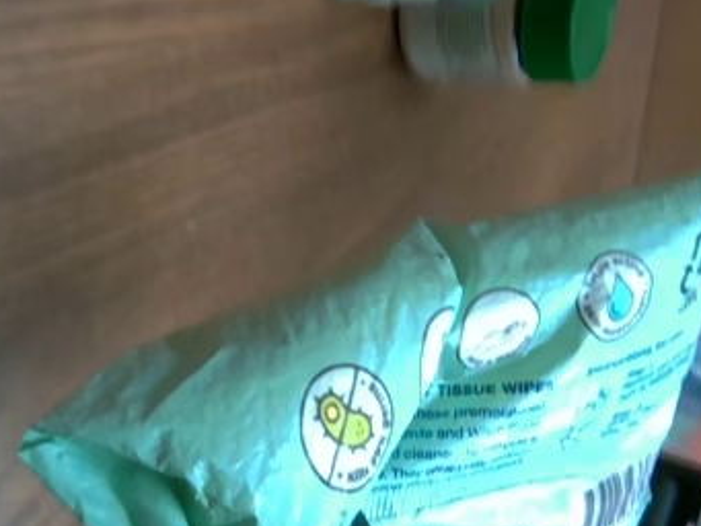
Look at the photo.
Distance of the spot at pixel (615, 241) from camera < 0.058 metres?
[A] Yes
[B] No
B
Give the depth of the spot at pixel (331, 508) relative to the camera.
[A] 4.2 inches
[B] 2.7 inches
B
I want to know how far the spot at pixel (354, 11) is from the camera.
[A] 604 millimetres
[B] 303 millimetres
B
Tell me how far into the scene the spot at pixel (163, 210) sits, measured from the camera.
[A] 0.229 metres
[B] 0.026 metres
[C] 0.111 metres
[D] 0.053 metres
A
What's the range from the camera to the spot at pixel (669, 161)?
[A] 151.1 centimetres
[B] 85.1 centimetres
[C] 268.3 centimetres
B
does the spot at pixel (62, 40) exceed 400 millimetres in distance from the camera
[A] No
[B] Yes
A
